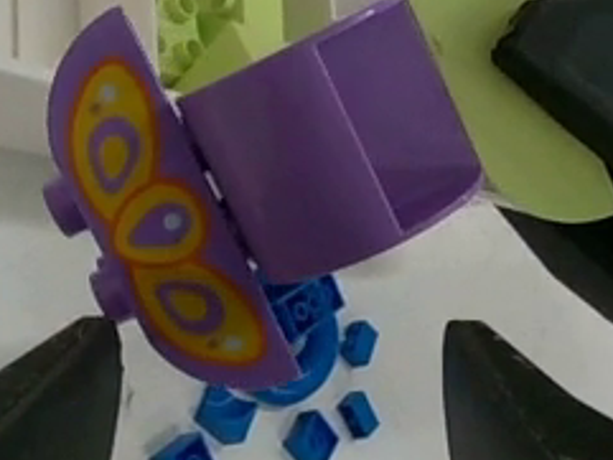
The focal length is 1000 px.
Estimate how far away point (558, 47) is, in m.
0.154
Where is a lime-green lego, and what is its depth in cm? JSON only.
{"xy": [540, 169], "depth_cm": 16.1}
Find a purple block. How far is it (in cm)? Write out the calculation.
Location: (337, 148)
Opposite edges: (227, 202), (446, 94)
Span in the image = √((446 - 227)² + (202 - 94)²) = 244 px
True span ≈ 3.7 cm
Distance from the camera = focal length × true span / span in the image = 1000 × 3.7 / 244 = 15.2 cm
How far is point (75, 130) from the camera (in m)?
0.149
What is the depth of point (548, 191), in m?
0.162
